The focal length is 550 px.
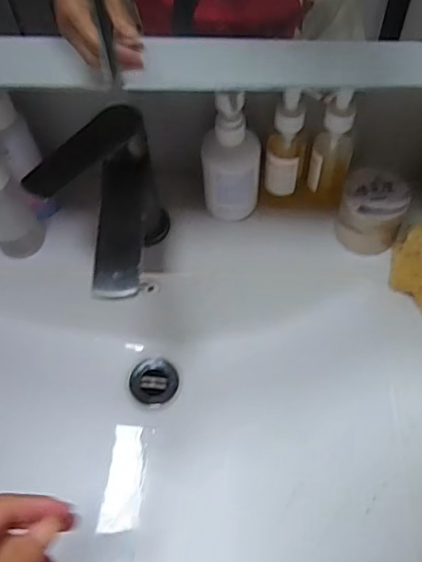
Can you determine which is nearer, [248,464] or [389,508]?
[389,508]

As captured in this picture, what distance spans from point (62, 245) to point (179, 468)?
0.28 m

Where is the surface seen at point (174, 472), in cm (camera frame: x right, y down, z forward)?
(-4.0, 20.8, 60.5)

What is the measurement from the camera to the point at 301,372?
0.58 m

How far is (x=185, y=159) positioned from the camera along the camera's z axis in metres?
0.63

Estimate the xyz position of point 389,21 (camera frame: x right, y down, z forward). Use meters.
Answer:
(0.592, -0.861, 1.793)

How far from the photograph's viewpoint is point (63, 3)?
615 mm

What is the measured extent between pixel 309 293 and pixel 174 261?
14.9cm

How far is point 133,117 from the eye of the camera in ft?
1.54

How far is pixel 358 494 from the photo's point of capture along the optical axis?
1.650 feet

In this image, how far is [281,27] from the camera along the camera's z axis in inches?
30.40

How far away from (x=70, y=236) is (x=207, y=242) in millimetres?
154

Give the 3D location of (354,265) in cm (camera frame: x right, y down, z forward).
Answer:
(15.0, -1.6, 57.0)

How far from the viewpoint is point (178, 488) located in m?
0.60

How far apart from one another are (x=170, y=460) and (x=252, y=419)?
102mm

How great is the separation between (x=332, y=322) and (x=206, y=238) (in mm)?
160

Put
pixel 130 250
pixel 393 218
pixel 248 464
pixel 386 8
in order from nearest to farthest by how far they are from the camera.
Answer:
pixel 130 250, pixel 393 218, pixel 248 464, pixel 386 8

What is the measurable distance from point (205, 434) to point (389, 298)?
0.25 m

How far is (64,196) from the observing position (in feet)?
2.01

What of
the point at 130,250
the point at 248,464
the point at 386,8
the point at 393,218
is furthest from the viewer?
the point at 386,8

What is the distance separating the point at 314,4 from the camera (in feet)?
2.52

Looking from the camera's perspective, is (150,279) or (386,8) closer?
(150,279)
